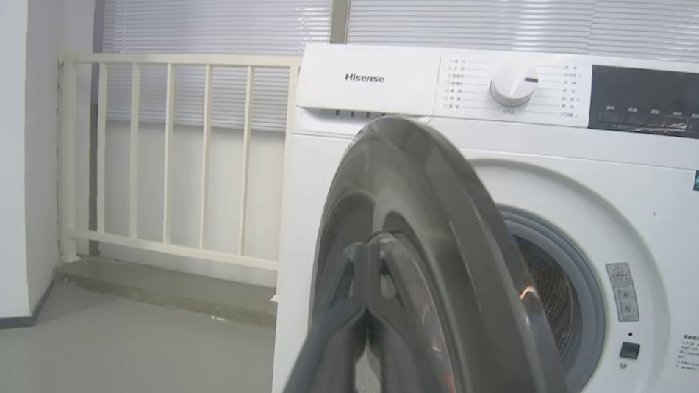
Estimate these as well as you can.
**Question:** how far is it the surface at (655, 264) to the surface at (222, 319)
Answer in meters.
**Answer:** 1.553m

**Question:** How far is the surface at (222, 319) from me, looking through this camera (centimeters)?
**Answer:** 156.9cm

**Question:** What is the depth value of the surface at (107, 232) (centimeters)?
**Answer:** 175.1cm

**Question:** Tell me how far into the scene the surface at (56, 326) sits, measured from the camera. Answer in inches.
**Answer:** 54.2in

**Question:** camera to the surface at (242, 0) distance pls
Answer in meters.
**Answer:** 1.573m

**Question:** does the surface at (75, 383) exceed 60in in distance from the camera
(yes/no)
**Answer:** no

